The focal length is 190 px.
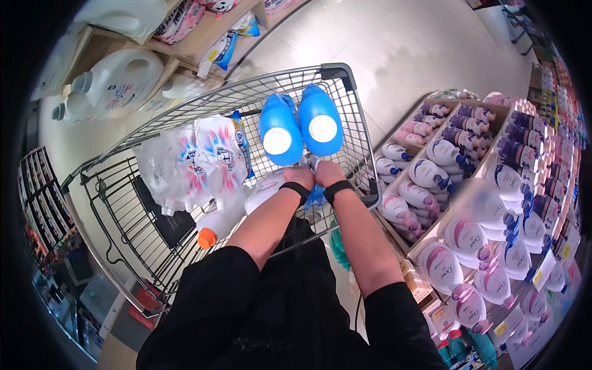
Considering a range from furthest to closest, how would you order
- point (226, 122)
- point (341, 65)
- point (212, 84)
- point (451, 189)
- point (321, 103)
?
point (212, 84) > point (451, 189) > point (226, 122) > point (321, 103) > point (341, 65)

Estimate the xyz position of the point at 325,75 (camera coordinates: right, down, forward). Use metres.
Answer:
(0.043, -0.251, 0.350)

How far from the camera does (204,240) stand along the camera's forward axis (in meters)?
0.480

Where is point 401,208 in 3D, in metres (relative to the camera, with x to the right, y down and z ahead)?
(0.395, 0.065, 0.706)

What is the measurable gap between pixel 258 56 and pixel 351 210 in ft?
3.765

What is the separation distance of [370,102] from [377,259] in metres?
1.134

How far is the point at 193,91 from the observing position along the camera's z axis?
2.310 ft

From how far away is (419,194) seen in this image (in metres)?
0.691

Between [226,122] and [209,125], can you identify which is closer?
[209,125]

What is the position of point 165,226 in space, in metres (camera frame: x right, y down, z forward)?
(-0.467, 0.115, 0.498)

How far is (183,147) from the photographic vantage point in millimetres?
475

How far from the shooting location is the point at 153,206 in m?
0.471

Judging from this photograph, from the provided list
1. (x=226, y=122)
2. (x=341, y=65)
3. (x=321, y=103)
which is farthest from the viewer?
(x=226, y=122)

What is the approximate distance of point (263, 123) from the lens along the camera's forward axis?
431mm

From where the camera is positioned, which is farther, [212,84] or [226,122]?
[212,84]

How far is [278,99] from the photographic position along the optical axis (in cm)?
43.4

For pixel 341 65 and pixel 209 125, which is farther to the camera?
pixel 209 125

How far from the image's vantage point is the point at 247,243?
0.272m

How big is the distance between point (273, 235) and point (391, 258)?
0.202 metres

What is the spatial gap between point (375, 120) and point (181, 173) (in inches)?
44.85

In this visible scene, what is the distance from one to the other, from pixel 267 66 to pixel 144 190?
0.972 meters

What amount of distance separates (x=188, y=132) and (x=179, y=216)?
11.37 inches

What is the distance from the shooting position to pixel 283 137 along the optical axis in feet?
1.264
